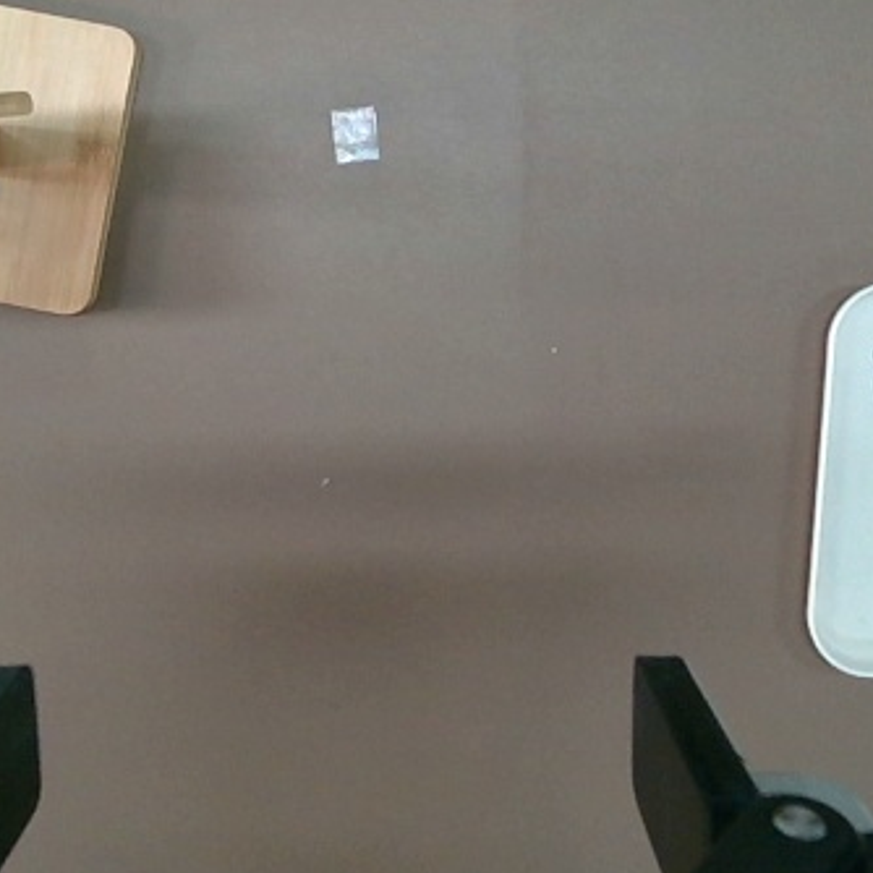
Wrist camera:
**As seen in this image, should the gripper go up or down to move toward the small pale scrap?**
up

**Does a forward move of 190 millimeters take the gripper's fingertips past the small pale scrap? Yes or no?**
no

